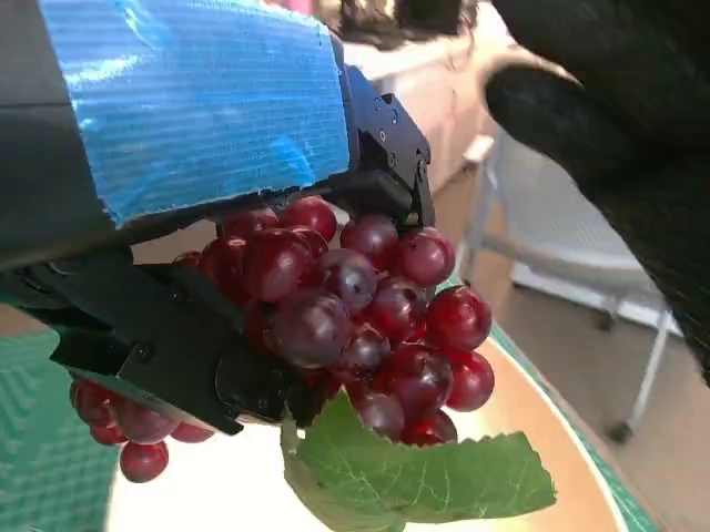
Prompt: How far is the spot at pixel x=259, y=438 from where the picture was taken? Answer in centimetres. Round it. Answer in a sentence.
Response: From the lens, the spot at pixel x=259, y=438 is about 28cm away.

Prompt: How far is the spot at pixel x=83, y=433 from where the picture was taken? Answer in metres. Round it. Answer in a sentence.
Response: In this image, the depth of the spot at pixel x=83, y=433 is roughly 0.29m.

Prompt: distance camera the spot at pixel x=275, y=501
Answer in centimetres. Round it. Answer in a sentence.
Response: The z-distance from the camera to the spot at pixel x=275, y=501 is 25cm.

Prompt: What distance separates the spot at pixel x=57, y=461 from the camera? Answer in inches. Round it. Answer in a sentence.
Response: The camera sees the spot at pixel x=57, y=461 at a depth of 11in.

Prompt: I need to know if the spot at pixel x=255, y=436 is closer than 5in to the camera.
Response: No

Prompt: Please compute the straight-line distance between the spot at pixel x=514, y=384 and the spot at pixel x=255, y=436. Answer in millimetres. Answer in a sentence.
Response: In the real scene, the spot at pixel x=514, y=384 and the spot at pixel x=255, y=436 are separated by 169mm, point to point.

